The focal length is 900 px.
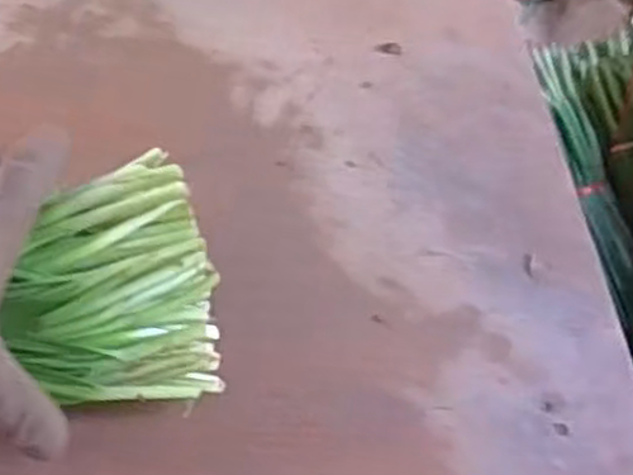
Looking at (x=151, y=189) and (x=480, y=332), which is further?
(x=480, y=332)

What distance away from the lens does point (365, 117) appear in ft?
1.767

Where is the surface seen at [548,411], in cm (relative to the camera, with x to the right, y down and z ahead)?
(10.9, 8.5, 47.8)

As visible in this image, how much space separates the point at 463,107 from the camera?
550mm

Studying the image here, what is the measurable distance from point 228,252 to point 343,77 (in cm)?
14.0

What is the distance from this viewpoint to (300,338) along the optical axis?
466mm

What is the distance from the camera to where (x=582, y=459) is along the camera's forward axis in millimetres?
467

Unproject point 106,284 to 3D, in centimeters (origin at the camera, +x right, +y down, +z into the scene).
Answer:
(-8.9, 2.0, 37.2)

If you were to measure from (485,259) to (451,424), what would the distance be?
0.093m

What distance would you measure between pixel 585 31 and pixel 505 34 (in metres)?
0.542

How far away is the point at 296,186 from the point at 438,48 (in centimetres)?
13.1

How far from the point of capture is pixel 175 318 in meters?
0.390

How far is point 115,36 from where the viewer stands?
53.1 centimetres

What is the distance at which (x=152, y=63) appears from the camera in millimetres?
525

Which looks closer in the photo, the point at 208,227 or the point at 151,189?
the point at 151,189

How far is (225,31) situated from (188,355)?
9.43 inches

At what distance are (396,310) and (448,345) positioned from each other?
1.19 inches

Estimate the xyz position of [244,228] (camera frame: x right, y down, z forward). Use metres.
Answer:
(-0.040, -0.005, 0.484)

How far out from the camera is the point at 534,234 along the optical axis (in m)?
0.518

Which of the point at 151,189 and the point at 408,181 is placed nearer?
the point at 151,189

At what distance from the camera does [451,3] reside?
1.921 ft
